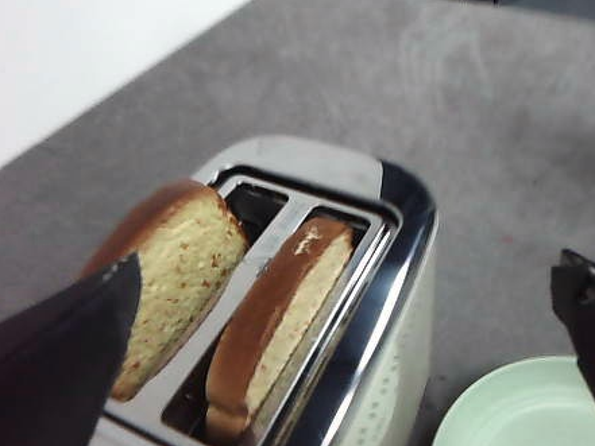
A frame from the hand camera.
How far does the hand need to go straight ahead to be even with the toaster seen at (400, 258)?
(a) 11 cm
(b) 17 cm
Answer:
b
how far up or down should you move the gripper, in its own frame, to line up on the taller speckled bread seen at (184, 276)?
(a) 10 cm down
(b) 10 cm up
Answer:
a
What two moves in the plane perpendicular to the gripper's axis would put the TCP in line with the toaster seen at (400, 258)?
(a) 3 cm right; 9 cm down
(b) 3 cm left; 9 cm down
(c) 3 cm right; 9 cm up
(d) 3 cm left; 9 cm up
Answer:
a
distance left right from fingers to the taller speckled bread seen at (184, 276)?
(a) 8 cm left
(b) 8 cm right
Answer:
a
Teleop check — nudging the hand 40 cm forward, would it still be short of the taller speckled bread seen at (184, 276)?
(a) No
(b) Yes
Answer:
a
